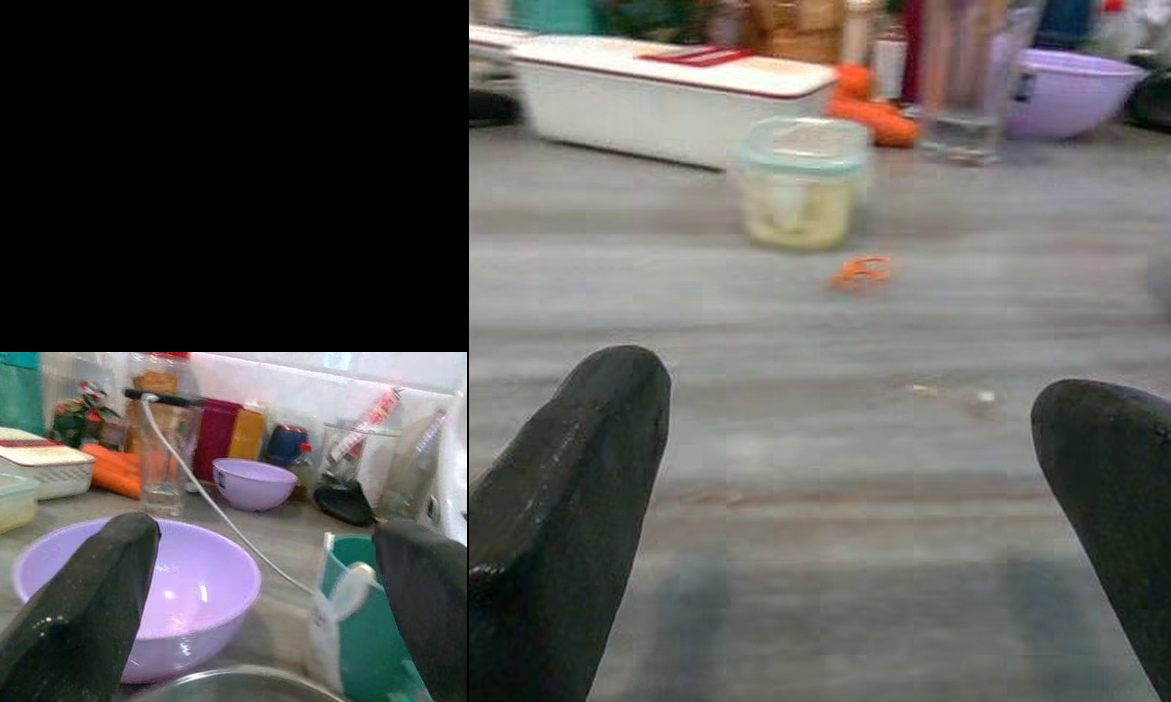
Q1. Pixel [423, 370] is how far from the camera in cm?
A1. Pixel [423, 370] appears at a camera distance of 61 cm.

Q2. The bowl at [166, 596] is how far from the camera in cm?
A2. The bowl at [166, 596] appears at a camera distance of 26 cm.

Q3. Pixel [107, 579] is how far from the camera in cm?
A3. Pixel [107, 579] appears at a camera distance of 7 cm.

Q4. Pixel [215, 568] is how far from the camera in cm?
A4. Pixel [215, 568] appears at a camera distance of 26 cm.

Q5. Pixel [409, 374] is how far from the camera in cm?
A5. Pixel [409, 374] appears at a camera distance of 61 cm.

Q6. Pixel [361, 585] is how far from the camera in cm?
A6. Pixel [361, 585] appears at a camera distance of 17 cm.

